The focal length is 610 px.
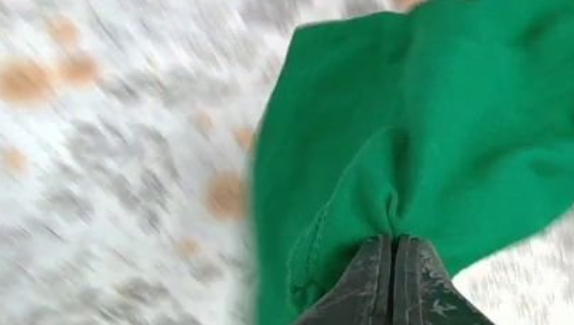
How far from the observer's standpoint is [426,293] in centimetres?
9.8

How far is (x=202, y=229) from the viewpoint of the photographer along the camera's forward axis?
483 millimetres

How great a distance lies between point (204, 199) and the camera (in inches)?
19.46

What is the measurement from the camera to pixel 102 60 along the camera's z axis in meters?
0.537

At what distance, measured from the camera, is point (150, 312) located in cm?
45.3

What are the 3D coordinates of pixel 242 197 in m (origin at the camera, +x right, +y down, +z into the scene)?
(-0.033, 0.028, 0.500)

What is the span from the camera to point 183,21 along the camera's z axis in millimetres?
565

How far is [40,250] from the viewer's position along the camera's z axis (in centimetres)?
46.3

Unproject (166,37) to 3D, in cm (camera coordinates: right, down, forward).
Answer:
(-10.0, -10.7, 55.5)

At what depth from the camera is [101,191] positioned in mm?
488

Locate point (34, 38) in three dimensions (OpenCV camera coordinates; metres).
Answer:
(-0.197, -0.099, 0.537)

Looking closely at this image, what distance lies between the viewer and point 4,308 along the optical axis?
0.444 meters
